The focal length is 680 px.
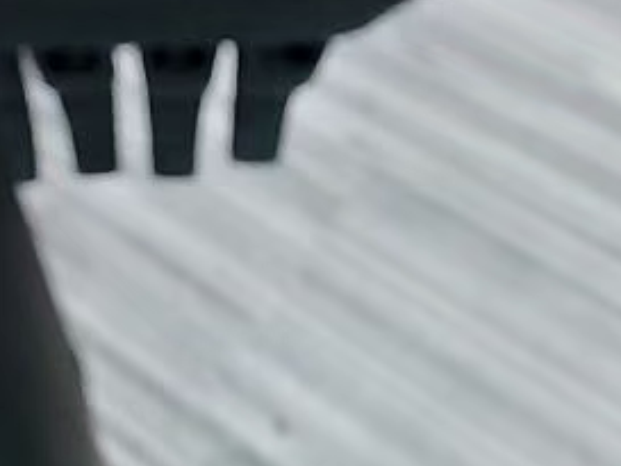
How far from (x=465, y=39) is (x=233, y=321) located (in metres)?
0.38

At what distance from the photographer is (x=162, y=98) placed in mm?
119

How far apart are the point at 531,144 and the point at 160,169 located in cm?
62.5

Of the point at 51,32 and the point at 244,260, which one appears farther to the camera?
the point at 244,260

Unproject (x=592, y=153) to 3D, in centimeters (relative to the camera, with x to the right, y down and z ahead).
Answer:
(25.8, -7.8, 71.5)

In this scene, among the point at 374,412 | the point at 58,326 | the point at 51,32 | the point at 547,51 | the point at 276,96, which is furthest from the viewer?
the point at 547,51

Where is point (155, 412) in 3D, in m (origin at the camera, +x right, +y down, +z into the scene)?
(-0.132, 0.153, 0.585)

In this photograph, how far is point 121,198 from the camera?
0.64m

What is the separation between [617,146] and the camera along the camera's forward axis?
0.72m

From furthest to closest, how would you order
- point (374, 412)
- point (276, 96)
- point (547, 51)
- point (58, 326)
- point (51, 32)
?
1. point (547, 51)
2. point (374, 412)
3. point (276, 96)
4. point (58, 326)
5. point (51, 32)

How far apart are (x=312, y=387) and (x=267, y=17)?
0.56 metres

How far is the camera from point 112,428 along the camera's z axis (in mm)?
576

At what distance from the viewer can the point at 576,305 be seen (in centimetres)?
66.2

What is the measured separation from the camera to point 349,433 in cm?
60.2

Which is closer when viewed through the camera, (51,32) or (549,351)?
(51,32)

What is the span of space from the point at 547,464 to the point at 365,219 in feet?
0.79

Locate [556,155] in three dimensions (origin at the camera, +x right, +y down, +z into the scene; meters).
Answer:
(0.225, -0.076, 0.710)

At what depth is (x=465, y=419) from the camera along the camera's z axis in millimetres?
618

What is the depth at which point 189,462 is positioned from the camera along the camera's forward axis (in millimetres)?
577

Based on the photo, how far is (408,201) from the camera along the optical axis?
67.7 centimetres

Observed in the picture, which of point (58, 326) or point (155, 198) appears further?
point (155, 198)

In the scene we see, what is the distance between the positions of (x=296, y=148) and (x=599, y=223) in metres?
0.28

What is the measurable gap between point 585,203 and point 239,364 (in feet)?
1.15
